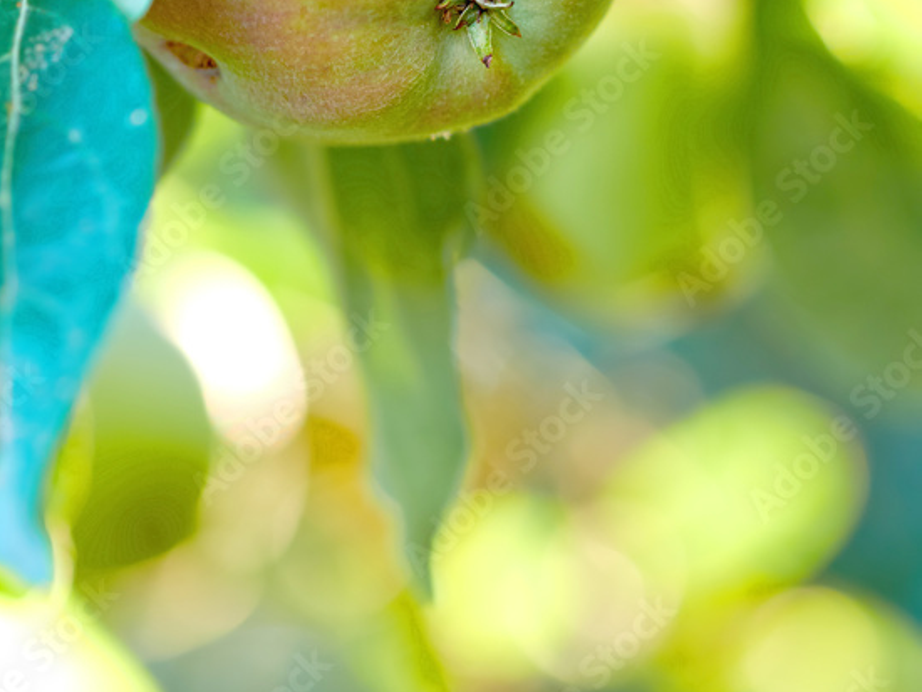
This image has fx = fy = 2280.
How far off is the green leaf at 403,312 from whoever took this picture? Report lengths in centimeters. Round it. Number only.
38

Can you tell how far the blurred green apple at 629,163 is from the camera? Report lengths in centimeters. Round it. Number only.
44

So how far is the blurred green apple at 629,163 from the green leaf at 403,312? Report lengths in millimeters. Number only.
81

